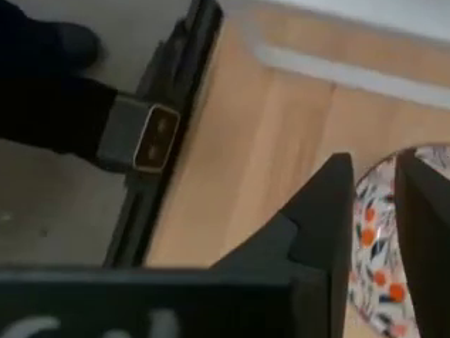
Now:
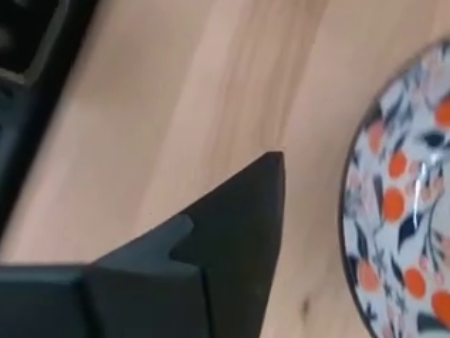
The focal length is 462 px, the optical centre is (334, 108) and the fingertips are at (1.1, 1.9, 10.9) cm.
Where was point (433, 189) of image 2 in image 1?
[391, 226]
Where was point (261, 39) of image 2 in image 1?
[290, 140]
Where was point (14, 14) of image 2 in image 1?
[158, 138]
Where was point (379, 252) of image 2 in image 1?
[359, 263]
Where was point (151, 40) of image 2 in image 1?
[224, 140]
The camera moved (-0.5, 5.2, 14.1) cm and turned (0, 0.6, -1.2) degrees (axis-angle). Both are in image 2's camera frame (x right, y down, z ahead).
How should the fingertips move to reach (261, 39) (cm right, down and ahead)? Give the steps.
Match in image 1: (290, 140)
Lens distortion: small
Corrected for the turn = (290, 140) rotated by (0, -0.6, 1.2) degrees = (284, 139)
Shift in y = 139 - 39 = 100 px
Pixels from centre = 139 - 108 = 31 px
Depth = (focal length * move down - pixels from centre * move ahead) / shift = (462 * 5.2 - 31 * 14.1) / 100 = (2402.4 - 437.1) / 100 = 1965.3 / 100 = 19.7 cm
Right of the camera = (x - centre x) * depth / focal length = (261 - 334) * 19.7 / 462 = -3.1 cm
Down from the camera = (y - centre y) * depth / focal length = (39 - 108) * 19.7 / 462 = -2.9 cm
Offset = (right, down, depth) - fingertips = (-3.1, -2.9, 19.7) - (1.1, 1.9, 10.9) = (-4.2, -4.8, 8.8) cm
Between the fingers? no
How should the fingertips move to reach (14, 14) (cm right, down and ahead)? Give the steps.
Match in image 1: (158, 138)
Lens distortion: small
Corrected for the turn = (158, 138) rotated by (0, -0.6, 1.2) degrees = (152, 134)
Shift in x = 152 - 14 = 138 px
Pixels from centre = 152 - 334 = -182 px
Depth = (focal length * move right - pixels from centre * move ahead) / shift = (462 * (-0.5) - (-182) * 14.1) / 138 = (-231 - (-2566.2)) / 138 = 2335.2 / 138 = 16.9 cm
Right of the camera = (x - centre x) * depth / focal length = (14 - 334) * 16.9 / 462 = -11.7 cm
Down from the camera = (y - centre y) * depth / focal length = (14 - 108) * 16.9 / 462 = -3.4 cm
Offset = (right, down, depth) - fingertips = (-11.7, -3.4, 16.9) - (1.1, 1.9, 10.9) = (-12.8, -5.3, 6.0) cm
Between the fingers? no
